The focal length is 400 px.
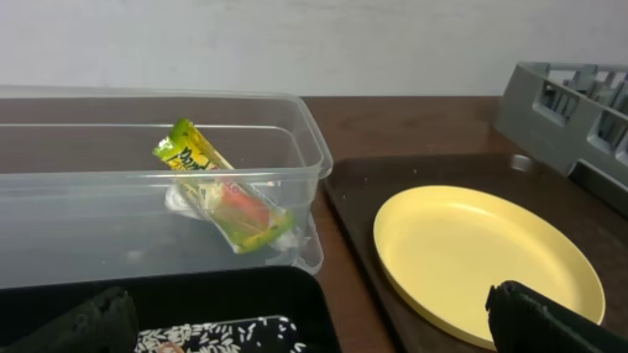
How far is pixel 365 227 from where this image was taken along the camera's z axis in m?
0.38

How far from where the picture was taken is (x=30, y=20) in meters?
0.47

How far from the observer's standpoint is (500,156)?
51.1 cm

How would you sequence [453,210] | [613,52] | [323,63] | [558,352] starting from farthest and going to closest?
[613,52]
[323,63]
[453,210]
[558,352]

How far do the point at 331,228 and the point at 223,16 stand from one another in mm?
339

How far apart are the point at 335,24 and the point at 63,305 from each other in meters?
0.49

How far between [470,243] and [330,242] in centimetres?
13.0

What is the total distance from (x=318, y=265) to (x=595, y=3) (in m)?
0.72

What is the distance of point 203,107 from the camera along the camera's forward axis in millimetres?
351

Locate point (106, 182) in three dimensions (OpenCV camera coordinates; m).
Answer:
(-0.122, 0.003, 0.234)

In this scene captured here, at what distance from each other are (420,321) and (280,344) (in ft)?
0.34

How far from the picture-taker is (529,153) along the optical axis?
0.56m

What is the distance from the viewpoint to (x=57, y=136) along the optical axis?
335mm

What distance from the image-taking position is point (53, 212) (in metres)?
0.24

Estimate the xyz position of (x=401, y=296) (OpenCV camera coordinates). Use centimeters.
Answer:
(6.6, 9.2, 31.0)

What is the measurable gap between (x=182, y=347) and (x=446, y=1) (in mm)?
599

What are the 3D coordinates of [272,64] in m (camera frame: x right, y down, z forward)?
(-0.061, -0.166, 0.590)

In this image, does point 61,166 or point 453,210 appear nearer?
point 61,166

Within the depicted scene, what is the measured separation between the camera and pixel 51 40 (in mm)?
489

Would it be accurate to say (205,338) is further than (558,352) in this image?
Yes

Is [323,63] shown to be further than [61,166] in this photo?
Yes

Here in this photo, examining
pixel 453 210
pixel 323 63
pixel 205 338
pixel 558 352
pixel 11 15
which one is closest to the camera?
pixel 558 352

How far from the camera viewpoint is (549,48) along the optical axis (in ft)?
2.38
